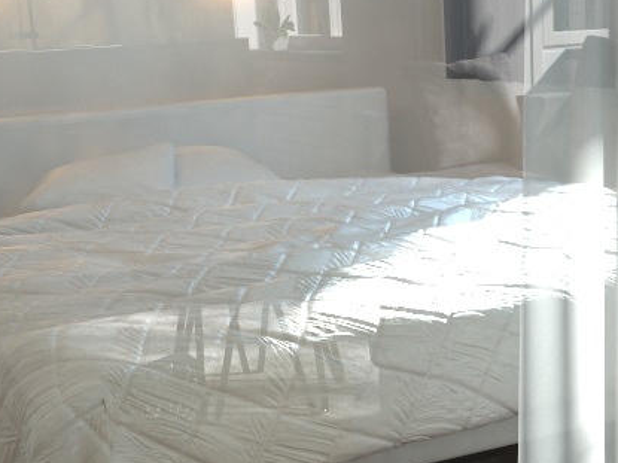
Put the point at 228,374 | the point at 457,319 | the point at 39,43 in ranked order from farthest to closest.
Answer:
1. the point at 457,319
2. the point at 228,374
3. the point at 39,43

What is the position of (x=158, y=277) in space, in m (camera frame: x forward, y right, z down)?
(1.65, -0.19, 0.06)

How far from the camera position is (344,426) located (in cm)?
178

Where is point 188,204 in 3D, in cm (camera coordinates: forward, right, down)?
(165, -15, -3)

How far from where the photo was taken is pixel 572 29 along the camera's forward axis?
1851 millimetres

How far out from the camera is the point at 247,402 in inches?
67.7

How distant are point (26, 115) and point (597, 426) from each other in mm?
963

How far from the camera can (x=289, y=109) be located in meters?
1.69

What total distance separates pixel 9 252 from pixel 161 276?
0.19m

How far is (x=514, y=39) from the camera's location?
5.95 ft

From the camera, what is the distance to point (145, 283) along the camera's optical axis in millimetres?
1642

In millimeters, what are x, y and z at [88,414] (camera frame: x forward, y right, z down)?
(1633, -273, 227)

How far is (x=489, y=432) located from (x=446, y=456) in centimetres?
8

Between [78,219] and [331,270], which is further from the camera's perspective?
[331,270]

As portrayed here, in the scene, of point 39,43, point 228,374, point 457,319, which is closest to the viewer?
point 39,43

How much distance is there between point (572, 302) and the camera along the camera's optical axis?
1.92 m

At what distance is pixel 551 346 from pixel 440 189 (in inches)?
12.0

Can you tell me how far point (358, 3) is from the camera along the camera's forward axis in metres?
1.71

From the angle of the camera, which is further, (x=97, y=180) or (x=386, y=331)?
(x=386, y=331)

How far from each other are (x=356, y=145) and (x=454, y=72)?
6.8 inches

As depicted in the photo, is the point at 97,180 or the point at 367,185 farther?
the point at 367,185

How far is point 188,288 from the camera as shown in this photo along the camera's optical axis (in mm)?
1667

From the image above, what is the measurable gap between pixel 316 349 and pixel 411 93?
359mm
